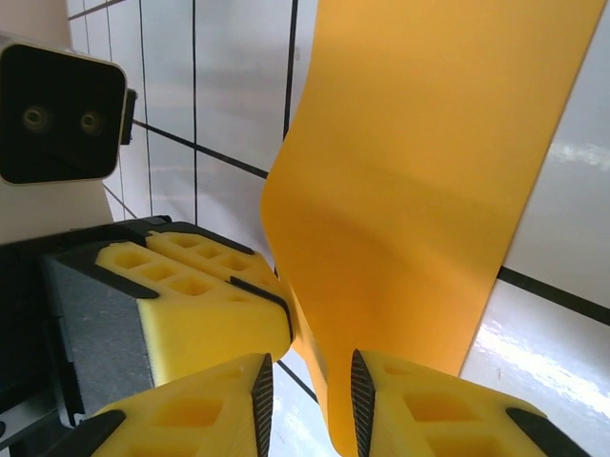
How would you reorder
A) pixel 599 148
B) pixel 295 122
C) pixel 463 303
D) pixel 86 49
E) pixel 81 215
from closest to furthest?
pixel 599 148 → pixel 463 303 → pixel 81 215 → pixel 295 122 → pixel 86 49

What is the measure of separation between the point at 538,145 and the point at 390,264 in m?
0.061

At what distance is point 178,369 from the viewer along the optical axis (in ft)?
0.326

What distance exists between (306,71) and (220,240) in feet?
0.253

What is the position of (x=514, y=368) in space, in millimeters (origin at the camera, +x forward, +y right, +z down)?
(106, 60, 39)

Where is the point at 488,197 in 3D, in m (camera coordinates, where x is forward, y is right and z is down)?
(0.104, 0.051, -0.010)

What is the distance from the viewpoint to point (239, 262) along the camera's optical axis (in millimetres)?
135

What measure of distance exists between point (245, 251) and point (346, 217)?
42mm

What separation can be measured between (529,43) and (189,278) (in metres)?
0.110

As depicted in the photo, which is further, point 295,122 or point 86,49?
point 86,49

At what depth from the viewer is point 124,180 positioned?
408 millimetres

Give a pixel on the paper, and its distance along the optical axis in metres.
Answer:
[429, 190], 0.119 metres

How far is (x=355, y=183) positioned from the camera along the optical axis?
143 millimetres

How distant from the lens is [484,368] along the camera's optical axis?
4.48 inches

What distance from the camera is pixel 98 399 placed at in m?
0.113

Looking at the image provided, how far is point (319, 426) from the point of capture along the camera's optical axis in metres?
0.190

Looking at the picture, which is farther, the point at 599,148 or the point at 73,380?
the point at 73,380

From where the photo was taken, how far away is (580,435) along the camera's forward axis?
9.6 centimetres
